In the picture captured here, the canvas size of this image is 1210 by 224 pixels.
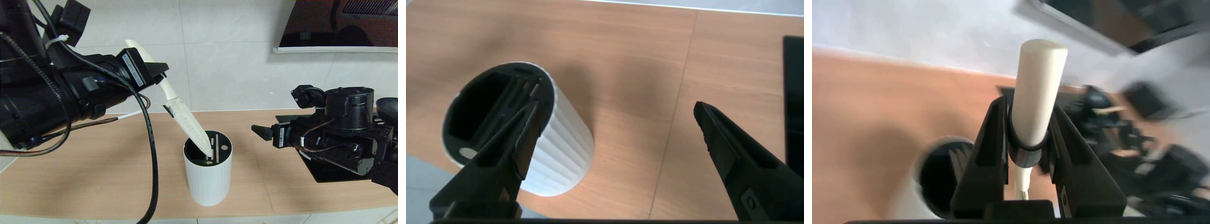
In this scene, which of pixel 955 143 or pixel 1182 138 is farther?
pixel 1182 138

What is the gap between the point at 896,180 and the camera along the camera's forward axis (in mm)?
464

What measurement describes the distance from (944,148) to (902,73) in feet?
1.411

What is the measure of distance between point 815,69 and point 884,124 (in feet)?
0.717

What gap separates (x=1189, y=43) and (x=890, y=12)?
189.2 centimetres

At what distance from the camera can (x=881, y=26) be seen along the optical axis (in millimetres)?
595

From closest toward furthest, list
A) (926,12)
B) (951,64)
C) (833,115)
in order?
1. (833,115)
2. (926,12)
3. (951,64)

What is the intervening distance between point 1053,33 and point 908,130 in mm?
735

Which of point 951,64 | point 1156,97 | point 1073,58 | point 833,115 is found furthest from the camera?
point 1156,97

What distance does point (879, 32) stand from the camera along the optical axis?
60.7 cm

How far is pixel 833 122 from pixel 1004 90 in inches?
23.66

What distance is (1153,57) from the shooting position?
1.482 metres

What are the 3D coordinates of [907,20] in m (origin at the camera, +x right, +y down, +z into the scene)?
(-0.318, -0.285, 0.610)

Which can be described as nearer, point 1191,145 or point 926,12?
point 926,12

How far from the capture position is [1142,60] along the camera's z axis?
4.815ft

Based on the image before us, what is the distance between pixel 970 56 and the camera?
83.8 cm

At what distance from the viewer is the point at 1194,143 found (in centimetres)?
176.6

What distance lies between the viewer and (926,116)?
0.608 m

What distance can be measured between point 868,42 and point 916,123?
0.305 m

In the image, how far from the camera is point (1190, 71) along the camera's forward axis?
1.840 m

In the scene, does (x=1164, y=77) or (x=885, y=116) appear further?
(x=1164, y=77)

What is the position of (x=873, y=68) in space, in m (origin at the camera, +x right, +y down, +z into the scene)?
(-0.414, -0.136, 0.600)

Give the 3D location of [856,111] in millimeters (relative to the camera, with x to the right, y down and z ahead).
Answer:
(-389, -5, 501)
